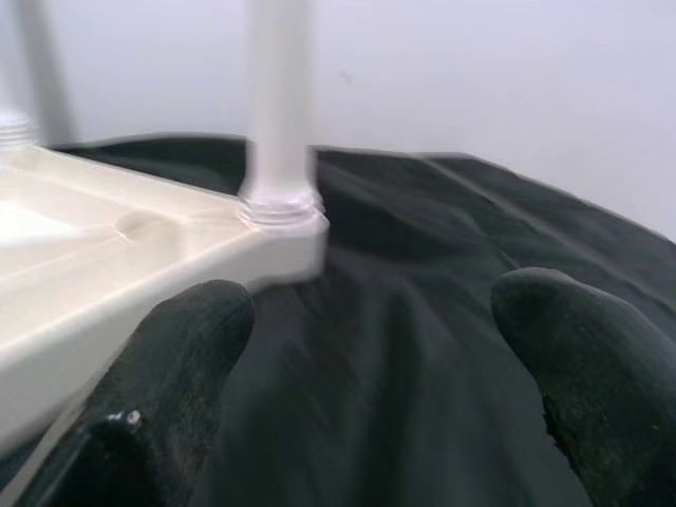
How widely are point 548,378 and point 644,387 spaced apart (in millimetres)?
20

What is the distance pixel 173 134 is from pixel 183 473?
1.523 ft

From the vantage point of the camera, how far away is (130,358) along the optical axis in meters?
0.066

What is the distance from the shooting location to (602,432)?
66mm

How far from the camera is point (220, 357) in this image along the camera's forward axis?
0.259 ft

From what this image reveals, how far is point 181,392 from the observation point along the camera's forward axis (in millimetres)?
66

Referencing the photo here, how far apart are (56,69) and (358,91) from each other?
0.319 m

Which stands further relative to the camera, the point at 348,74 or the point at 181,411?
the point at 348,74

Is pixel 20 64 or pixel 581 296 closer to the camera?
pixel 581 296

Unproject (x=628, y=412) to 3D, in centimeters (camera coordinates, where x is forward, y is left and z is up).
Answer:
(6.2, -4.2, -2.4)

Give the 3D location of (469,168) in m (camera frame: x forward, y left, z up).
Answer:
(0.507, -0.156, 0.093)

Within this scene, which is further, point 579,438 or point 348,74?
point 348,74

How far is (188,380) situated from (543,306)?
0.218ft

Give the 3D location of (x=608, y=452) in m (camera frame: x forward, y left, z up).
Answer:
(0.065, -0.041, -0.032)

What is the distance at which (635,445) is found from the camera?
0.199 feet

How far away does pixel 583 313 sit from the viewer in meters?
0.074

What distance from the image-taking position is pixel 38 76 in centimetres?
43.6

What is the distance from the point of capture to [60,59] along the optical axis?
434 mm

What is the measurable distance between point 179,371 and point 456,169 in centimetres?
47.1

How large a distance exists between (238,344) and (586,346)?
65 mm

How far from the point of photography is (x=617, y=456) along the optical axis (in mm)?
63
